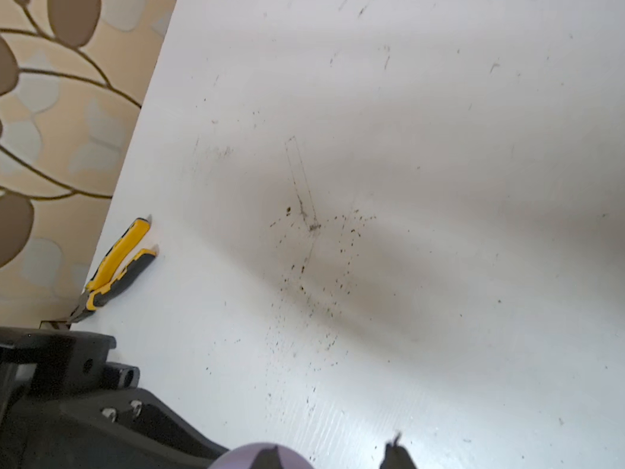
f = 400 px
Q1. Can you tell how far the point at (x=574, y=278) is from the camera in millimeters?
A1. From the viewpoint of this photo, the point at (x=574, y=278) is 199 millimetres away.

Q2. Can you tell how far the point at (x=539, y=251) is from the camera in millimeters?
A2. From the viewpoint of this photo, the point at (x=539, y=251) is 211 millimetres away.

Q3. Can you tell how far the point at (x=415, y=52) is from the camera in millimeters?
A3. From the viewpoint of this photo, the point at (x=415, y=52) is 286 millimetres away.

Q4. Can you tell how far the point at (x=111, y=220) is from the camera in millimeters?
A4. From the viewpoint of this photo, the point at (x=111, y=220) is 528 millimetres away.

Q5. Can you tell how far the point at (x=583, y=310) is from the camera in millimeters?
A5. From the viewpoint of this photo, the point at (x=583, y=310) is 194 millimetres away.

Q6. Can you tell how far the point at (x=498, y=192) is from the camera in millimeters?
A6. From the viewpoint of this photo, the point at (x=498, y=192) is 231 millimetres away.

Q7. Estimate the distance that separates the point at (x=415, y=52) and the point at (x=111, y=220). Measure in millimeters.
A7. In the real scene, the point at (x=415, y=52) and the point at (x=111, y=220) are separated by 425 millimetres, point to point.

